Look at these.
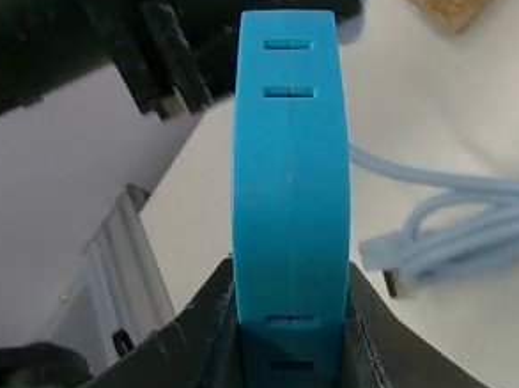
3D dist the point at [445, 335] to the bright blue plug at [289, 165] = 291 millimeters
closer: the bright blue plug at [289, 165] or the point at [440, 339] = the bright blue plug at [289, 165]
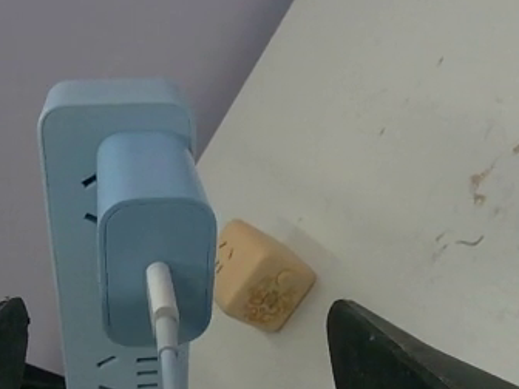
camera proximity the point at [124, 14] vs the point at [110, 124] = the point at [110, 124]
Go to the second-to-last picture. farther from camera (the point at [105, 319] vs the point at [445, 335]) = the point at [105, 319]
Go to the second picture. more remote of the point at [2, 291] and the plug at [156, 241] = the point at [2, 291]
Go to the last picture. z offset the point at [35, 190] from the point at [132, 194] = 446 millimeters
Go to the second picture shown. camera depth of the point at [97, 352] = 197 millimeters
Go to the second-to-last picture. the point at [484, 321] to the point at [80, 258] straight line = 501 millimeters
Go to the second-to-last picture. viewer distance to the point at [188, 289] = 577 millimeters
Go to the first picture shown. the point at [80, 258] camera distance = 748 millimeters
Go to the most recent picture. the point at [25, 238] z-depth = 588 millimeters
